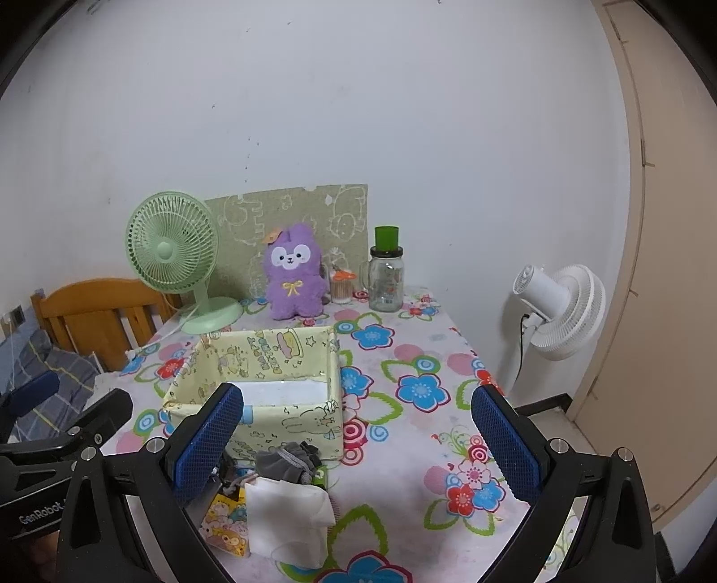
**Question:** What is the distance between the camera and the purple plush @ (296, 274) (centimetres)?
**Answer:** 59.3 centimetres

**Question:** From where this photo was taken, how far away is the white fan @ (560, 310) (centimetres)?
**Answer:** 59.1 centimetres

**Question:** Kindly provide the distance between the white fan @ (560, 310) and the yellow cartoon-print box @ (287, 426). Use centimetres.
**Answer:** 71.2 centimetres

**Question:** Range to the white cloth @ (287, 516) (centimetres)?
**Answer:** 17.2 centimetres

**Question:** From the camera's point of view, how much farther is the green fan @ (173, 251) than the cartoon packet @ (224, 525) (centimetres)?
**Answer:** 25.5 centimetres

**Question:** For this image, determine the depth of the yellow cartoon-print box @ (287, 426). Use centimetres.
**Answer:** 24.8 centimetres

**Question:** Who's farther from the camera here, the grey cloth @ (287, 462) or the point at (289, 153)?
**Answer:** The point at (289, 153)

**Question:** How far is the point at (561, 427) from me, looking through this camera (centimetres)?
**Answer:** 100.9 centimetres

